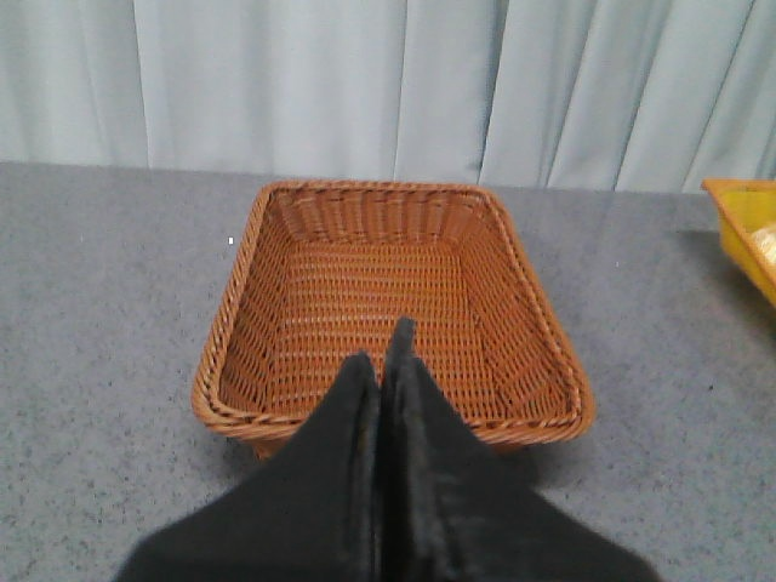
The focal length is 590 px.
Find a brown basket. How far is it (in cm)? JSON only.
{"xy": [341, 257], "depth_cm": 59.6}
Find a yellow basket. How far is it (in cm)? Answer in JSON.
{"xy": [745, 203], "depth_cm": 65.1}
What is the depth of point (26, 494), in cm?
36.4
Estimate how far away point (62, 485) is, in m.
0.372
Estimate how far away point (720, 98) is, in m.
0.760
